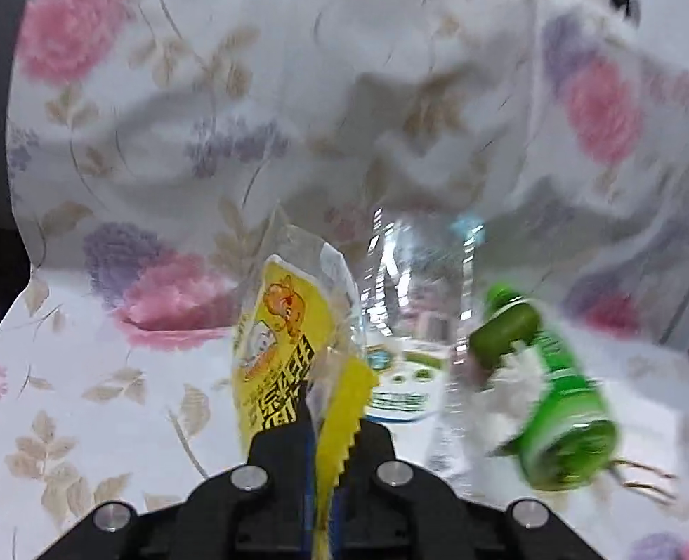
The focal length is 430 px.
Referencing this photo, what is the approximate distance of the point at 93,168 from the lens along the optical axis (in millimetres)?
290

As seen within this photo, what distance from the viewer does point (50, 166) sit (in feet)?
0.92

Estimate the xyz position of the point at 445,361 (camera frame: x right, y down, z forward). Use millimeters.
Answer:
(68, 54, 281)

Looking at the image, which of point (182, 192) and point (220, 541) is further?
point (182, 192)

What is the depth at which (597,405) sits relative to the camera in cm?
23.5

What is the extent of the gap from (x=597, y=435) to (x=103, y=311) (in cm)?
39.8

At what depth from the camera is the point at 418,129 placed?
1.067ft

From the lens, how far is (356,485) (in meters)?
0.08

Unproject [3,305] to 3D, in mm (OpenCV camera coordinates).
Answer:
(-339, 24, 336)

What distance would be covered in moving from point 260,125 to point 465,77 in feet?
0.56

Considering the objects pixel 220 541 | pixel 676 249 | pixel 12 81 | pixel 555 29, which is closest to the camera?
pixel 220 541

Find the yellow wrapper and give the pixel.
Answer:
(289,355)

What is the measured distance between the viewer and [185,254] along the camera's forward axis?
0.34m

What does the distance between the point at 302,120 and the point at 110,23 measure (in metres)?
0.17

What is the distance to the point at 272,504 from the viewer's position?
0.241ft

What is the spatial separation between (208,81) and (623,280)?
0.47m

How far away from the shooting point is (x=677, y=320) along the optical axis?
462mm

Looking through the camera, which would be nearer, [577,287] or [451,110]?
[451,110]
